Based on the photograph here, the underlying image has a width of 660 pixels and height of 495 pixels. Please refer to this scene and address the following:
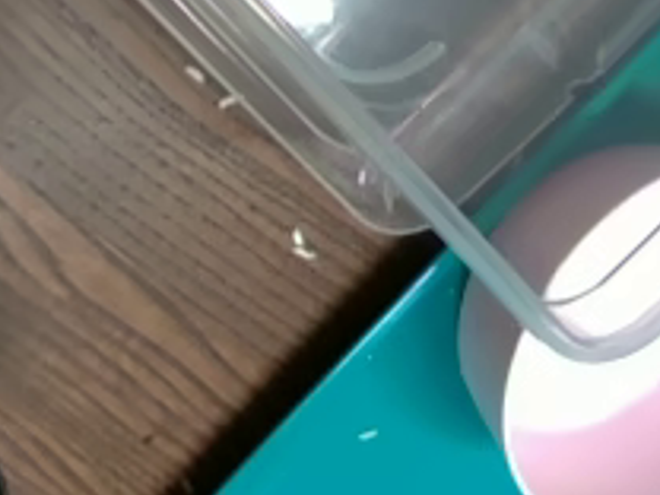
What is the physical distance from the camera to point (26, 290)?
10.20 inches

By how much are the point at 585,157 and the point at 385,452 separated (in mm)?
108

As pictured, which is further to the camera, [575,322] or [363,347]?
[363,347]

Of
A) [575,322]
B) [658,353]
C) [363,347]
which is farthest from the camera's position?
[658,353]

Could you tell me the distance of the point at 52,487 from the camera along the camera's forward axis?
285 mm

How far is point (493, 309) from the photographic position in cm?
29.4

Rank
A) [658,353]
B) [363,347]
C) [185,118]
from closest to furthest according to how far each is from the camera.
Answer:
1. [185,118]
2. [363,347]
3. [658,353]

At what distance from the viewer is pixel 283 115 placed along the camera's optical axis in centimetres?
27.1

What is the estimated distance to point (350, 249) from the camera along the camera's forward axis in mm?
297

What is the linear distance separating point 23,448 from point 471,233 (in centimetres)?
15.2

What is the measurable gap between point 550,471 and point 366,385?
0.200 feet

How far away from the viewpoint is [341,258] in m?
0.297

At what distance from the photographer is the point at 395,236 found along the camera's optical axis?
0.302 meters

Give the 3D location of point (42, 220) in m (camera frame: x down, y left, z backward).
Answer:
(-0.007, 0.073, -0.254)

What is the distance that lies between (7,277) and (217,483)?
0.315 feet

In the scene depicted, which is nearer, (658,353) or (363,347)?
(363,347)

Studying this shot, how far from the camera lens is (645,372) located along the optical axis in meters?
0.351

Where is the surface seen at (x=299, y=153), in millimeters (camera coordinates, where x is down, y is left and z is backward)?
(-25, 9, -277)

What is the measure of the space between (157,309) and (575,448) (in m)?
0.144

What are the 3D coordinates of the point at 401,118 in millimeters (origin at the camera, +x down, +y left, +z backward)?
(-35, -18, -287)

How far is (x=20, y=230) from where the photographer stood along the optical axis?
9.92 inches

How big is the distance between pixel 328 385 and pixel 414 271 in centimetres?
4.3

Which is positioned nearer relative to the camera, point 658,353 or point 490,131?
point 490,131
